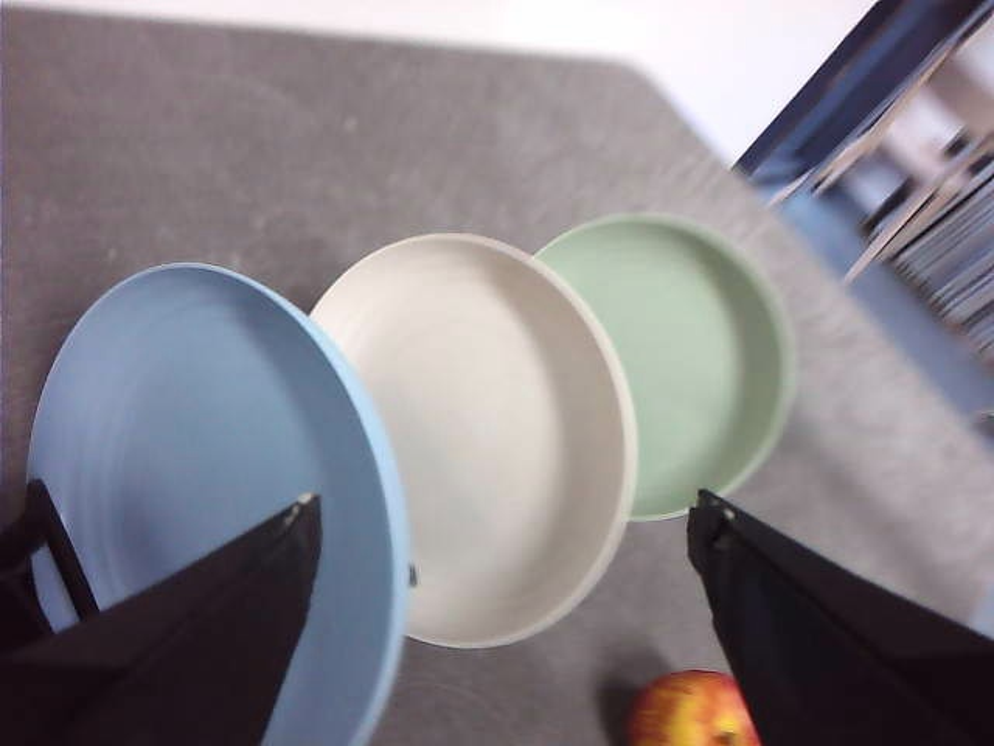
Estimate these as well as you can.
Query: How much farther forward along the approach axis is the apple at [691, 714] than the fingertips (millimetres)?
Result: about 166 millimetres
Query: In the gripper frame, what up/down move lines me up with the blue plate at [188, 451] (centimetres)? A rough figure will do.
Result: 6 centimetres down
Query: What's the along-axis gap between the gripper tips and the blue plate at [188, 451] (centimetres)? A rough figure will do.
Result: about 15 centimetres
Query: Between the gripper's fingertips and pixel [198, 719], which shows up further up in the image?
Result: the gripper's fingertips
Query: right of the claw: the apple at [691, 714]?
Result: yep
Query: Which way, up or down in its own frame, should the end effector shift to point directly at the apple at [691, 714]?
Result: down
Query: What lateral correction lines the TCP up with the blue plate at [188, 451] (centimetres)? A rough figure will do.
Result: 13 centimetres to the left
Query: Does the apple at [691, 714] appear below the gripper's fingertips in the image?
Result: yep
